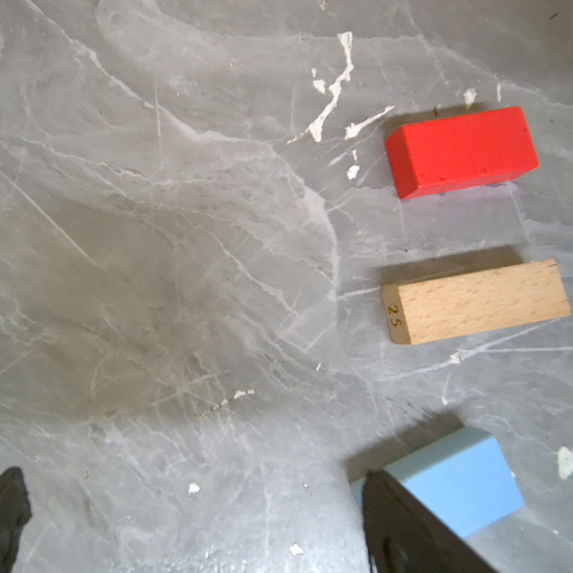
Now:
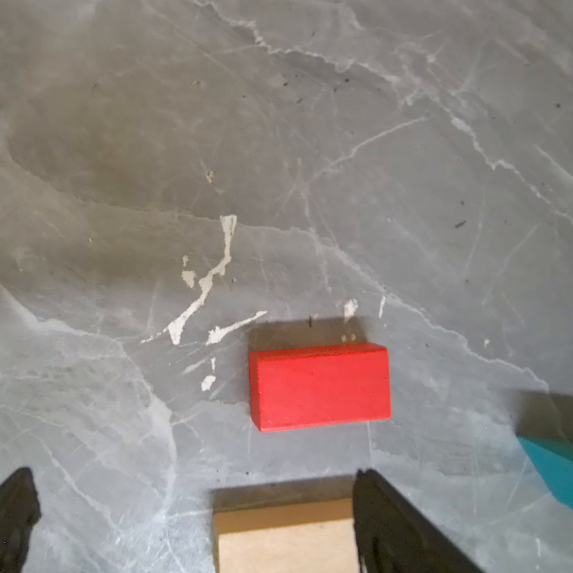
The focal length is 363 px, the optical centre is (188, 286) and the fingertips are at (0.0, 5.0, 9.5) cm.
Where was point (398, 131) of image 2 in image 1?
out of view
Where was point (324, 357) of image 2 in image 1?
[463, 118]
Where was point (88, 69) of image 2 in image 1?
out of view
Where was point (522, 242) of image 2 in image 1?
out of view
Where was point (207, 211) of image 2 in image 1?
[325, 31]
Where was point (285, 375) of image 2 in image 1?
[429, 137]
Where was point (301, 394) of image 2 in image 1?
[448, 152]
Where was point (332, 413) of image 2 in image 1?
[482, 166]
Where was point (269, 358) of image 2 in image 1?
[413, 124]
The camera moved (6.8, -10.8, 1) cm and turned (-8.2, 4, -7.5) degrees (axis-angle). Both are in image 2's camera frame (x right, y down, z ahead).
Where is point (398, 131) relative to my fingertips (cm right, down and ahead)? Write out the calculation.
In image 1: out of view, so can't triangulate
Depth by eye ≈ 17.4 cm
Right of the camera ≈ 10.1 cm
Down from the camera ≈ -7.0 cm
Offset = (right, down, depth) − fingertips = (10.1, -7.0, 17.4) − (0.0, 5.0, 9.5) = (10.1, -12.0, 7.9) cm
Between the fingers? no
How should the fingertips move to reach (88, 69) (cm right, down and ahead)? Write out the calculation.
In image 1: out of view, so can't triangulate
Depth by eye ≈ 15.7 cm
Right of the camera ≈ -4.3 cm
Down from the camera ≈ -8.8 cm
Offset = (right, down, depth) − fingertips = (-4.3, -8.8, 15.7) − (0.0, 5.0, 9.5) = (-4.3, -13.8, 6.2) cm
Between the fingers? no
